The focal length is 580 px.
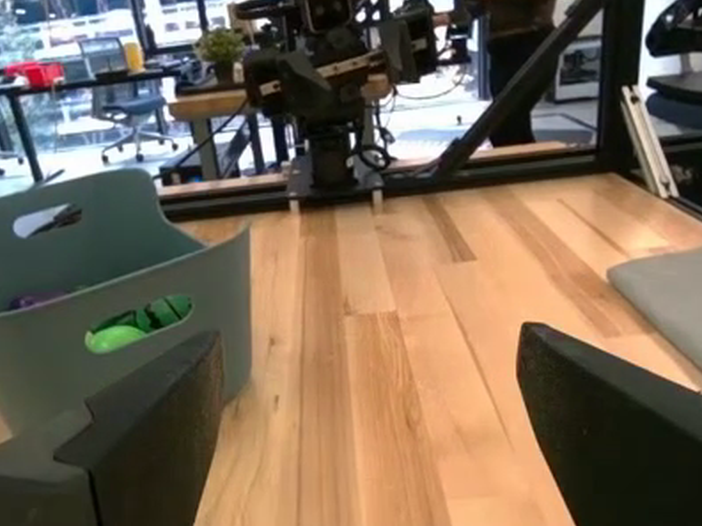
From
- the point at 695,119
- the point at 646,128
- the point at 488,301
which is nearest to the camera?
the point at 488,301

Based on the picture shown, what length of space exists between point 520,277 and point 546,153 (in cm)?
34.8

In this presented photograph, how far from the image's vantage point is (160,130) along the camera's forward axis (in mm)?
4473

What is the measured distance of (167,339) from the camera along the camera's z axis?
1.076 feet

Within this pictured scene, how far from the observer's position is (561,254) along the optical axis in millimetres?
556

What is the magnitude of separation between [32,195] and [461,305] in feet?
1.287

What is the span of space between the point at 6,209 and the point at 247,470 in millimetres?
334

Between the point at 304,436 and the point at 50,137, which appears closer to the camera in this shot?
the point at 304,436

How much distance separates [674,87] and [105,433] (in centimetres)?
317.2

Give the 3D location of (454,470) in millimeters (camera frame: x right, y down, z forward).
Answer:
(56, 113, 318)

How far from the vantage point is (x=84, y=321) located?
0.291 metres

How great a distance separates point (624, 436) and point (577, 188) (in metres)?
0.702

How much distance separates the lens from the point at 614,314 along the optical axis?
0.449 m

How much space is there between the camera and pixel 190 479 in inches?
3.39

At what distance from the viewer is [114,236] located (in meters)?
0.538

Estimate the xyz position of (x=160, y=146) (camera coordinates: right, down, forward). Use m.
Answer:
(-1.535, -0.939, 4.499)

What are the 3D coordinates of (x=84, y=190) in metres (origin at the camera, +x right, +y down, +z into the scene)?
(-0.251, -0.068, 0.522)

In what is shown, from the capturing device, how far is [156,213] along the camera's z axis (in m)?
0.527

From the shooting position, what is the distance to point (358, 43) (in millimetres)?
563

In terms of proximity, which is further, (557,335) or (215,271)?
(215,271)

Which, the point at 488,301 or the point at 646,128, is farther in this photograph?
the point at 646,128

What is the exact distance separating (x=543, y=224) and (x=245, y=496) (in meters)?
0.443

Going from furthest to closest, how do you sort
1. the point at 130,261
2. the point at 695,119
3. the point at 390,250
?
the point at 695,119 > the point at 390,250 > the point at 130,261
